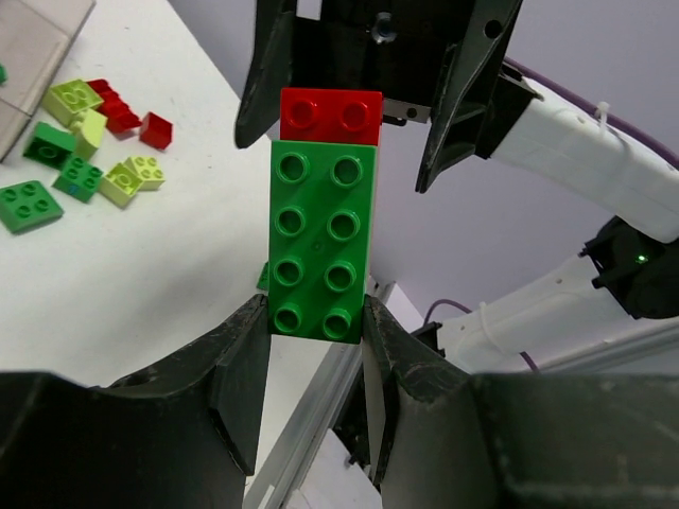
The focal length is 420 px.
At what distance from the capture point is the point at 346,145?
0.123m

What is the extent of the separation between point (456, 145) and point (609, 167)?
0.178m

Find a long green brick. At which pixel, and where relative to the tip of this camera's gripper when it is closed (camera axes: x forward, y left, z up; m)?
(319, 244), offset (-0.019, -0.002, 0.021)

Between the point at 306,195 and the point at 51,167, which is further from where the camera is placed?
the point at 51,167

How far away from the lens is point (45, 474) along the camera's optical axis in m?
0.038

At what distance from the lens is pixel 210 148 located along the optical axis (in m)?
0.593

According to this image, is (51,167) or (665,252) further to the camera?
(51,167)

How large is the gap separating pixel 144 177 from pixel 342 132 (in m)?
0.382

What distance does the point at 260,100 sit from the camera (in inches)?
7.72

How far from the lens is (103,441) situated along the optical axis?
0.152 feet

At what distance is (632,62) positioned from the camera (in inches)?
22.11

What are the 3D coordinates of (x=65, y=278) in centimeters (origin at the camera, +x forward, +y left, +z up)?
(35.3, 22.8, -1.7)

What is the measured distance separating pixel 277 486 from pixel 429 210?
0.519 m

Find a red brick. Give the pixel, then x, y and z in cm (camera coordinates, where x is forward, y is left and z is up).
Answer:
[331,115], at (12.9, 0.0, 4.5)

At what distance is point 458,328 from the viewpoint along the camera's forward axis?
1.649ft

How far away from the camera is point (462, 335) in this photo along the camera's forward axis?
49.1cm

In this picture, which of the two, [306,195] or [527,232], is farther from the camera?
[527,232]

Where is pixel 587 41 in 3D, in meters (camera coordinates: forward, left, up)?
(0.567, -0.352, 0.298)

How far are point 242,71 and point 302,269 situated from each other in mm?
733
